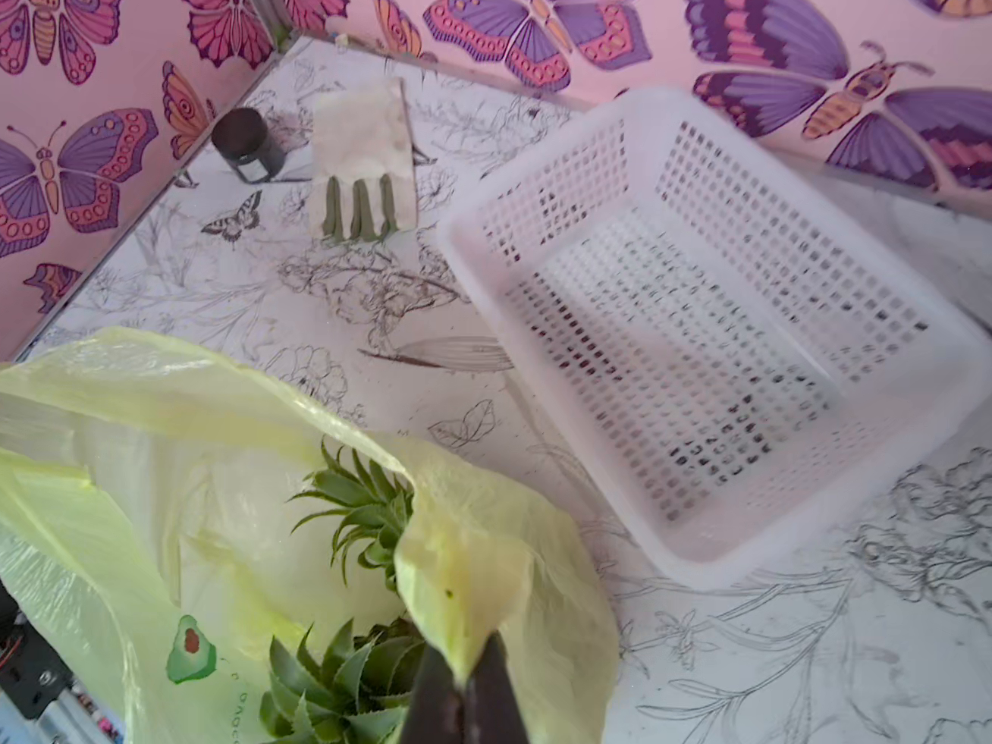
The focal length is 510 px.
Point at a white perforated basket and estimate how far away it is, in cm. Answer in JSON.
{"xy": [748, 368], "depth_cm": 46.1}
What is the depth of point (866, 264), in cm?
37.9
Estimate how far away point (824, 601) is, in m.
0.38
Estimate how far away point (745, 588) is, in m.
0.40
